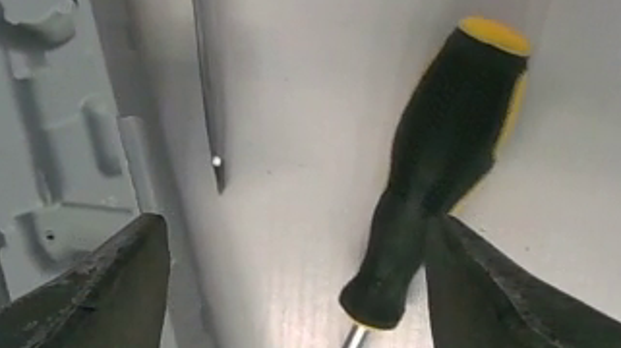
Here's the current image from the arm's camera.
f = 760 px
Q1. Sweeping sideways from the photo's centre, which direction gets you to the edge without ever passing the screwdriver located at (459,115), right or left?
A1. left

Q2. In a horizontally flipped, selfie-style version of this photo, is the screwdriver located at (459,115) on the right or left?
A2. left

